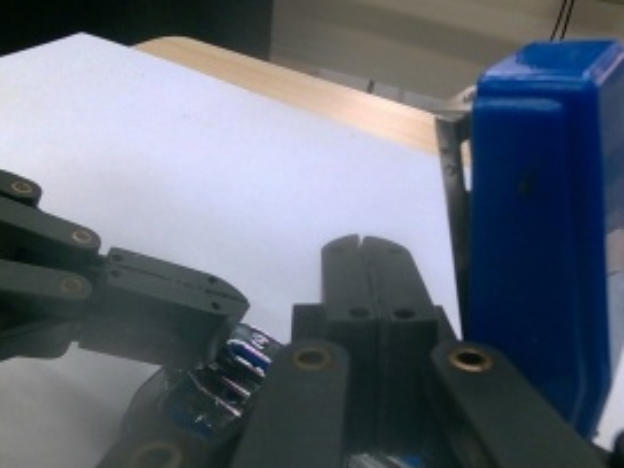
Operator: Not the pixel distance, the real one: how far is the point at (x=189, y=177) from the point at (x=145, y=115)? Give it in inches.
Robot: about 3.2 in
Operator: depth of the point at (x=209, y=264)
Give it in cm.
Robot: about 21.8 cm
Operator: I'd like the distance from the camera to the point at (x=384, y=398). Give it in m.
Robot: about 0.074 m
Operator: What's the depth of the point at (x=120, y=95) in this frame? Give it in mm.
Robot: about 347 mm
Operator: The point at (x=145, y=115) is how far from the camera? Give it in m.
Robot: about 0.324 m
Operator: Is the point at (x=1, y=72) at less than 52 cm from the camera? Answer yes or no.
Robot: yes
